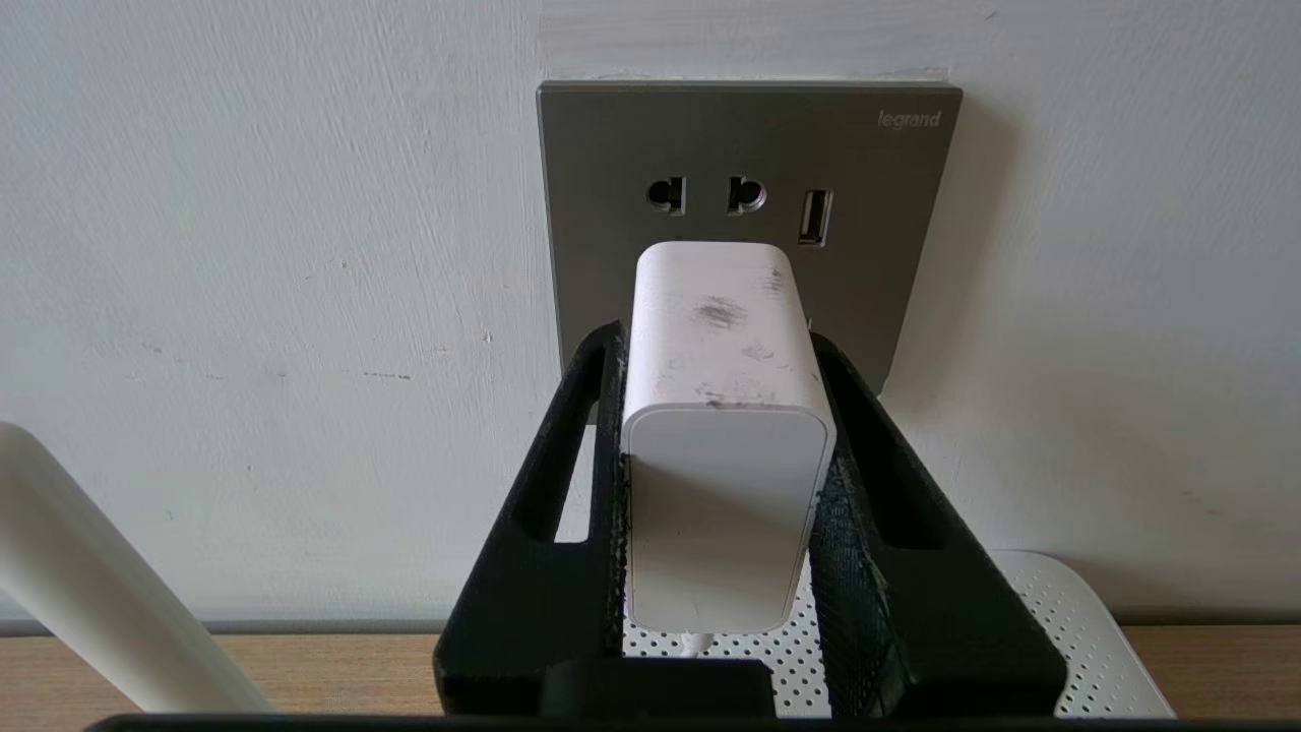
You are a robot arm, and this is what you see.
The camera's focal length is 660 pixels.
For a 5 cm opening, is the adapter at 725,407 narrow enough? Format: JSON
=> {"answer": true}
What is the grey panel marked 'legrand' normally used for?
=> Supplying power to plugged-in devices
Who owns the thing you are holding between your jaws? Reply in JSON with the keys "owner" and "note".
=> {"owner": null, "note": "The photo doesn't show who owns it."}
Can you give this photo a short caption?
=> Gripper holding a scuffed block at the wall
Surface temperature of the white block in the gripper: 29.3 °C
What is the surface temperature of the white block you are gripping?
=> The white block's surface temperature is 29.3 °C.
